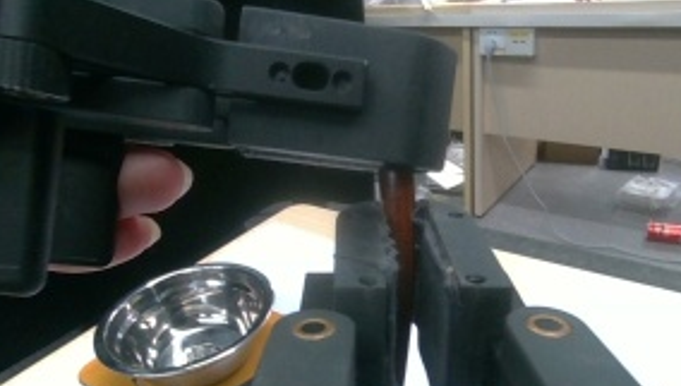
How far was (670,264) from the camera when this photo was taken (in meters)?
1.527

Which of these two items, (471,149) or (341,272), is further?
(471,149)

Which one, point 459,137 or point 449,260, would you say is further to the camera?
point 459,137

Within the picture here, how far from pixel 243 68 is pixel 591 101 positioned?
5.355 feet

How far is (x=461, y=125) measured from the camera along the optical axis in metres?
1.821

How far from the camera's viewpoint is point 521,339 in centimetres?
6.7

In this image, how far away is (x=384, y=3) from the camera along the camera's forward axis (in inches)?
71.23

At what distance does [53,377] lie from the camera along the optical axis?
425 mm

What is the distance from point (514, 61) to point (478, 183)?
45.8 centimetres

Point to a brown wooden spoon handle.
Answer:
(396, 219)

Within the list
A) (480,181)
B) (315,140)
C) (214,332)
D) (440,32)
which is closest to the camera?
(315,140)

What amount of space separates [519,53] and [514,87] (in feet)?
0.359

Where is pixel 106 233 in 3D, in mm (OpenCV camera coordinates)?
(-61, 11, 136)

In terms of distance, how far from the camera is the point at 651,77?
1.391 m

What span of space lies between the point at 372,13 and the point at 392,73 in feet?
6.053

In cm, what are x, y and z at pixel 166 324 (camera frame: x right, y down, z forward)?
(-14.8, 11.3, 44.6)

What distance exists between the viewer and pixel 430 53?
0.254ft

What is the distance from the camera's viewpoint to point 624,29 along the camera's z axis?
1.376 meters
